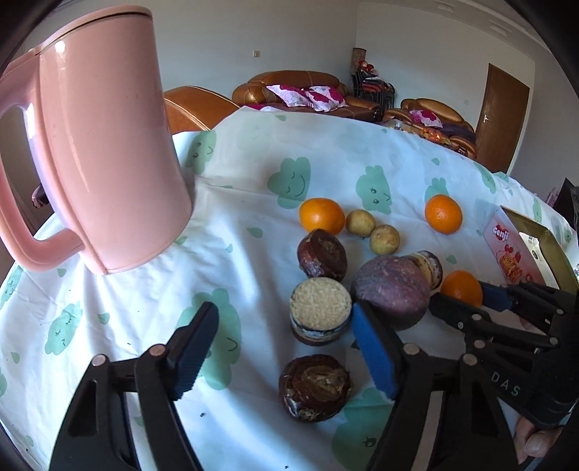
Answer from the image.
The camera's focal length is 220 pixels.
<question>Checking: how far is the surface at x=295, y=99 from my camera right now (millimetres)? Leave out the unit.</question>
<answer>1884</answer>
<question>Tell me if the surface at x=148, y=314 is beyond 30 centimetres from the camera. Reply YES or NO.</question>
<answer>NO</answer>
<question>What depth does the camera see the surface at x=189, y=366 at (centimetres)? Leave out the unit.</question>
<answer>7</answer>
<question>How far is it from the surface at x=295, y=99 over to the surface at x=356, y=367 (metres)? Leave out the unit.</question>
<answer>2.37</answer>
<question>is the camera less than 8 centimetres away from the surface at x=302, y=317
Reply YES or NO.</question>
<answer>NO</answer>
